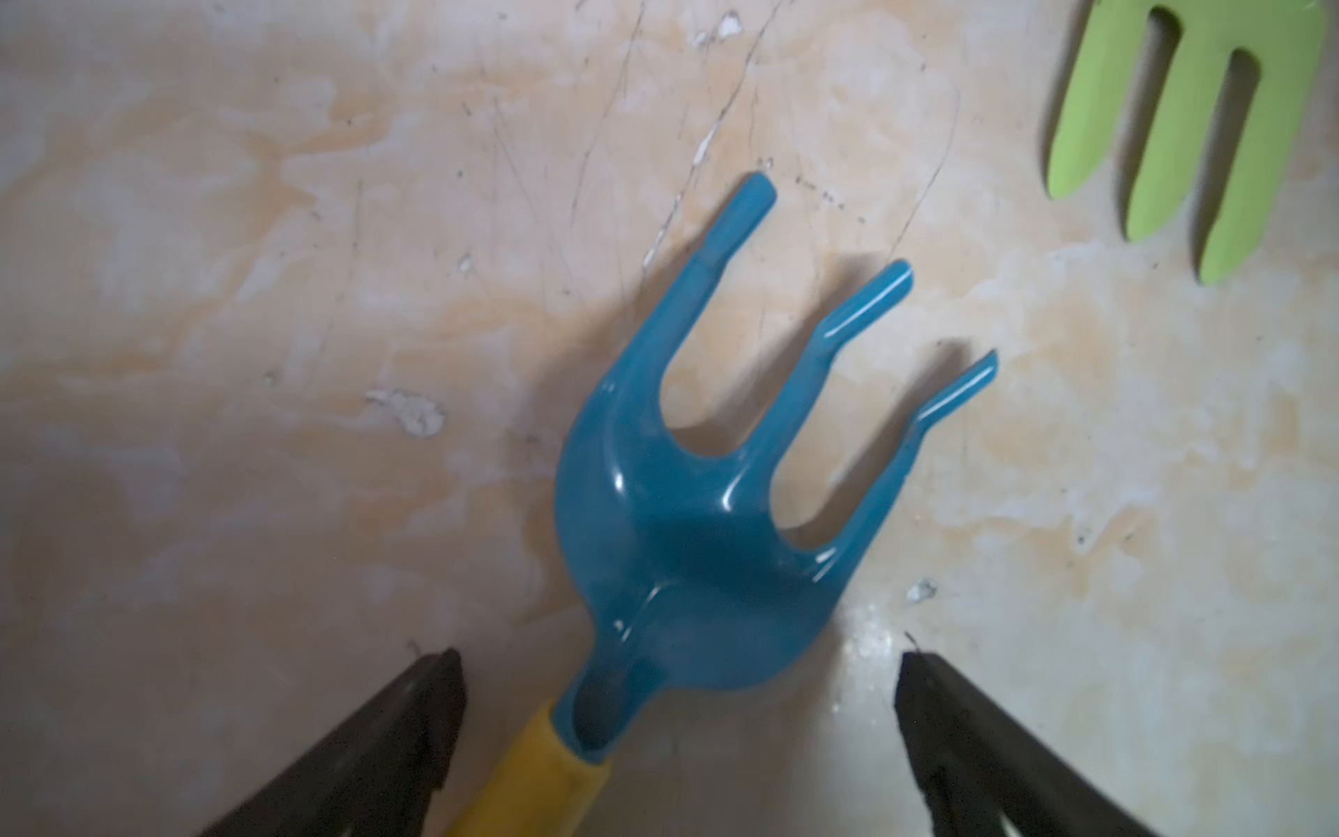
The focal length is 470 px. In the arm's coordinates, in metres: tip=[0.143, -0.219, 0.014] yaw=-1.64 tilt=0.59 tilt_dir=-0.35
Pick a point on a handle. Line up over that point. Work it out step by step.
Handle: at (537, 797)
Spot straight below the gripper: (675, 674)
Error right in the picture: about -0.026 m
Error up in the picture: about -0.015 m
Picture right, in the arm's axes = (cos(yaw), sin(yaw)) = (cos(-1.64), sin(-1.64)) = (-0.069, -0.998)
Picture up, in the arm's axes = (-sin(yaw), cos(yaw)) = (0.998, -0.069)
Move = error right * picture right + error up * picture up = -0.026 * (-0.069, -0.998) + (-0.015) * (0.998, -0.069) = (-0.013, 0.027) m
Goal = tip + move = (0.143, -0.219) + (-0.013, 0.027) = (0.130, -0.192) m
Length of the move = sqrt((-0.013)^2 + 0.027^2) = 0.030 m
Lined up before moving (within 0.02 m)? 0.030 >= 0.02, so no
